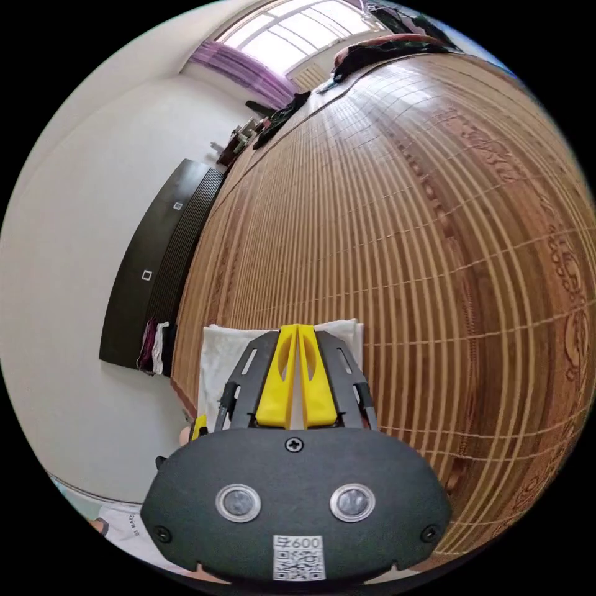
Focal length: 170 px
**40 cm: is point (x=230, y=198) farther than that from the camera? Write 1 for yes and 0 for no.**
1

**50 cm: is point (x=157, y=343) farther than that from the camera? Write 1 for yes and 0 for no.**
1

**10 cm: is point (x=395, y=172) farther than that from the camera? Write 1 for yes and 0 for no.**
1

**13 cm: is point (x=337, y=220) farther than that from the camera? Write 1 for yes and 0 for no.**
1

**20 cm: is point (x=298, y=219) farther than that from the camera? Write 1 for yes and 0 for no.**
1

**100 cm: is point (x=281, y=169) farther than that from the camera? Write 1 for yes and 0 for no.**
0

